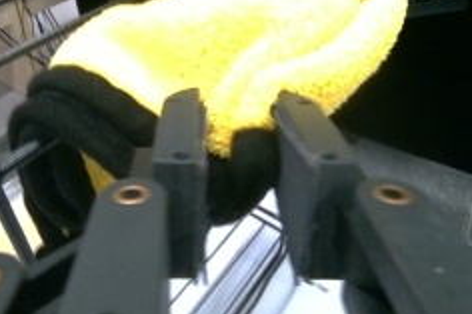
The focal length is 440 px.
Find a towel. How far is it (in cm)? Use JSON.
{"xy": [237, 53], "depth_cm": 13.2}
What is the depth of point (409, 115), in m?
1.258
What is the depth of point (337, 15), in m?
0.134
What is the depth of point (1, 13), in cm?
142.3
